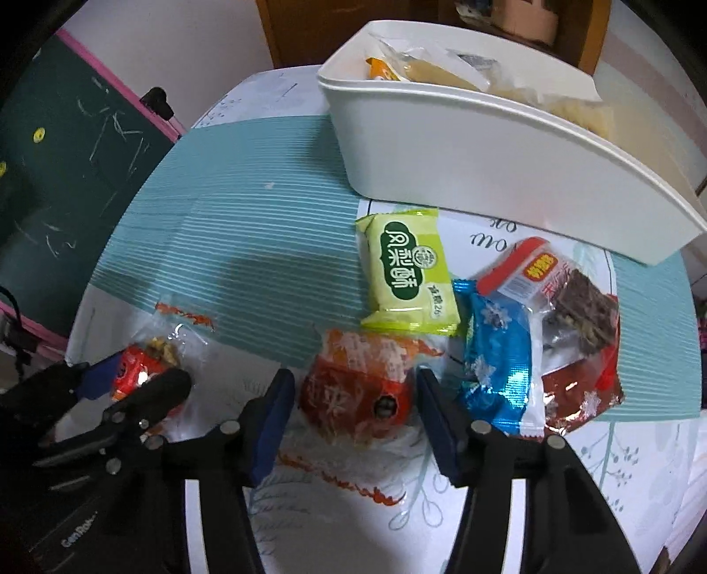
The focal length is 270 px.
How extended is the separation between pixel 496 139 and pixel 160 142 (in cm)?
64.0

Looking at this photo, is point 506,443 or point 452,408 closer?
point 506,443

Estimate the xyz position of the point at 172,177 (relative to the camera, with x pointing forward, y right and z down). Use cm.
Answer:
(21.3, -19.1, -13.3)

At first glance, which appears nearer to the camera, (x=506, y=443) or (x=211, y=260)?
(x=506, y=443)

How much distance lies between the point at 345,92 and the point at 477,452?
145 mm

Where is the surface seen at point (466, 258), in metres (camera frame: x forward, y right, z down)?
(0.149, 0.067, -0.027)

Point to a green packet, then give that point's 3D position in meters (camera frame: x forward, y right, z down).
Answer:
(407, 274), at (0.129, 0.026, -0.014)

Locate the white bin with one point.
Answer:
[486,176]

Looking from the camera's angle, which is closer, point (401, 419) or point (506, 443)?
point (506, 443)

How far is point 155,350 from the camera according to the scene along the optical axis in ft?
0.382

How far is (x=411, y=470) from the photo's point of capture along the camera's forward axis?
110mm

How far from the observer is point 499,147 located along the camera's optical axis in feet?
0.332

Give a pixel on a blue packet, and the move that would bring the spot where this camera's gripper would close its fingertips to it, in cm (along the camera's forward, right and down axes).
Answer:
[499, 353], offset (-2.3, 6.4, -1.4)

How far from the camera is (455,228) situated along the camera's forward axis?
157mm

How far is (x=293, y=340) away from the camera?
139 mm

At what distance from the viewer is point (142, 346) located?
0.376 ft

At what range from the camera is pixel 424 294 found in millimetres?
125

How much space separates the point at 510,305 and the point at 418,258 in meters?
0.052

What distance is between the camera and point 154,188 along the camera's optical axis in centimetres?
21.1

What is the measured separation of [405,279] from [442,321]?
2.7 cm
